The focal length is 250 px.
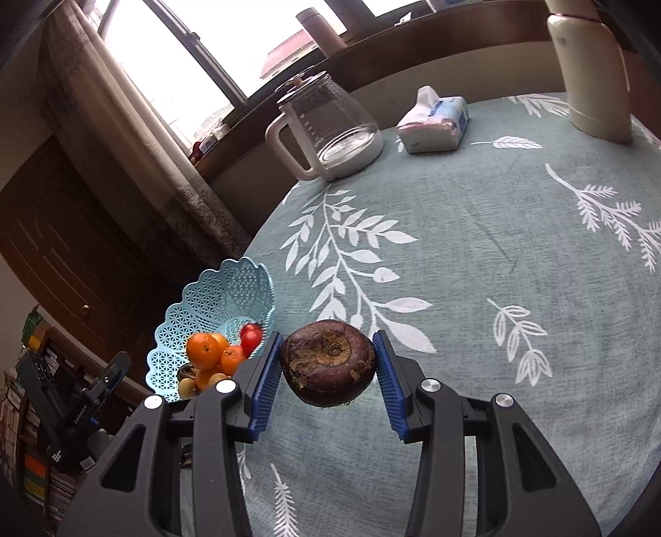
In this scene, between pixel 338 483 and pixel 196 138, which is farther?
pixel 196 138

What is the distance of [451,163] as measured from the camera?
290 mm

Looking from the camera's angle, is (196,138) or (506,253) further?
(196,138)

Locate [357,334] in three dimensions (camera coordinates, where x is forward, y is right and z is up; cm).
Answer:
(11.1, 1.3, -2.8)

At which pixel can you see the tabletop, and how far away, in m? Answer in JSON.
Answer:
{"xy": [474, 256], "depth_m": 0.198}

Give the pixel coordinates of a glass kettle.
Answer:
(330, 128)

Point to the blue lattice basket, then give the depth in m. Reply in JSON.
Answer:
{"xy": [215, 289], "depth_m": 0.349}

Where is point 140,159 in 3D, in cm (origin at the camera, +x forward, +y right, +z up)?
(81.6, -83.3, 50.3)

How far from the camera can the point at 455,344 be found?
165 millimetres

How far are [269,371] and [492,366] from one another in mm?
144

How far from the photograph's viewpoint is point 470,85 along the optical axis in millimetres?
404

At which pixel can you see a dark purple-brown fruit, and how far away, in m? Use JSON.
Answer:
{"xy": [328, 364], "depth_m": 0.099}

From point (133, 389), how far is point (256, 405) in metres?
1.914

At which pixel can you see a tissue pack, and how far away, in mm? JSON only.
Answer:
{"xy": [434, 120], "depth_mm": 302}

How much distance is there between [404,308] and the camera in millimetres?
212

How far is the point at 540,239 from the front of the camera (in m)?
0.164

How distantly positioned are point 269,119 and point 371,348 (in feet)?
2.588

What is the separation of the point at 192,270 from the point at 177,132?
80.8cm

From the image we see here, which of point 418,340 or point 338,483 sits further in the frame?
point 418,340

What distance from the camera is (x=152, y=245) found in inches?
49.73

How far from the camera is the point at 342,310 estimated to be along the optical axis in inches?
9.78

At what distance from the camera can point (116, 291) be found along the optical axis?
1244mm

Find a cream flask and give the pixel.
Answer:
[586, 70]
